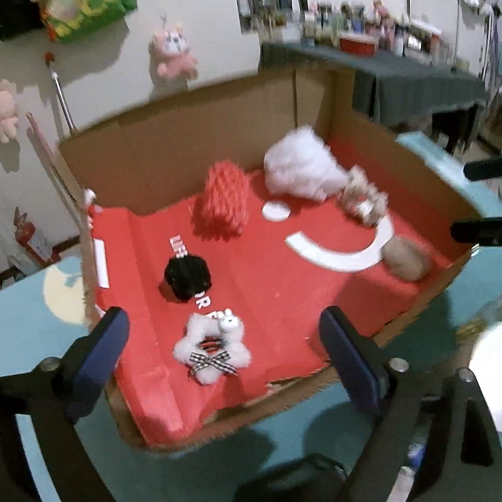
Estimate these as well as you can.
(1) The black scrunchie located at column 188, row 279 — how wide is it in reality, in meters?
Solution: Somewhere near 0.040 meters.
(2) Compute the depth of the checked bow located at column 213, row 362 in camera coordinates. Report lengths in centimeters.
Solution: It's roughly 18.6 centimeters from the lens.
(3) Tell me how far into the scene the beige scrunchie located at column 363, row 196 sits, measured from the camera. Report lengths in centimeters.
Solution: It's 26.3 centimeters away.
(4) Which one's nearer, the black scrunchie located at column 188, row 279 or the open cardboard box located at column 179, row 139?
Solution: Looks like the black scrunchie.
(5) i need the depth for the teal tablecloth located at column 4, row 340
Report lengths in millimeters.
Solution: Depth: 230 millimeters.
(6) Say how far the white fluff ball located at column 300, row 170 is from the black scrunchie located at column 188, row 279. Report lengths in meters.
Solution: Roughly 0.162 meters in a straight line.
